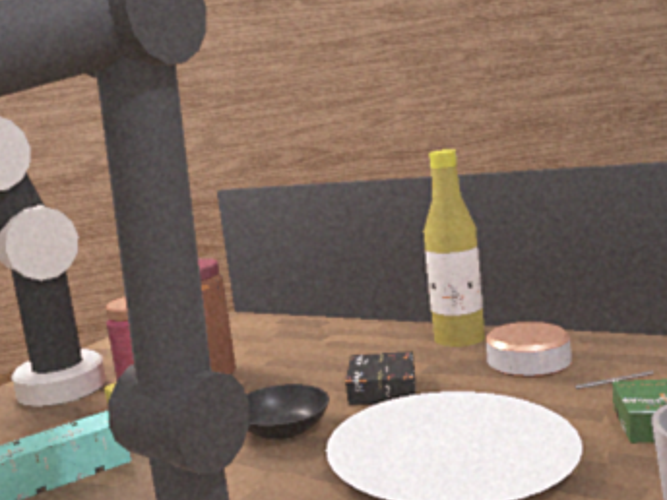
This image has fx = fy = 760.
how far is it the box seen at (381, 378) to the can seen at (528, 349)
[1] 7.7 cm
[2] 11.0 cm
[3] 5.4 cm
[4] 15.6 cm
[4]
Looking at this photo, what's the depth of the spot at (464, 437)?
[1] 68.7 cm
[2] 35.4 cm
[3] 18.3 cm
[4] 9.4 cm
[1]
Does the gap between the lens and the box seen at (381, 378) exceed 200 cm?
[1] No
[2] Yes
[1]
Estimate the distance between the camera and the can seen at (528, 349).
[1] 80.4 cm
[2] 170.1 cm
[1]
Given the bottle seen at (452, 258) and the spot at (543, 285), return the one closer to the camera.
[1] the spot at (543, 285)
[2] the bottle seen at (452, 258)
[2]
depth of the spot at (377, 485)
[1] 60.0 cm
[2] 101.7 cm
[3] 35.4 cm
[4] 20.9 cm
[1]
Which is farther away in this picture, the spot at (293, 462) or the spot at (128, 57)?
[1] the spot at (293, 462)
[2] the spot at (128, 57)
[1]
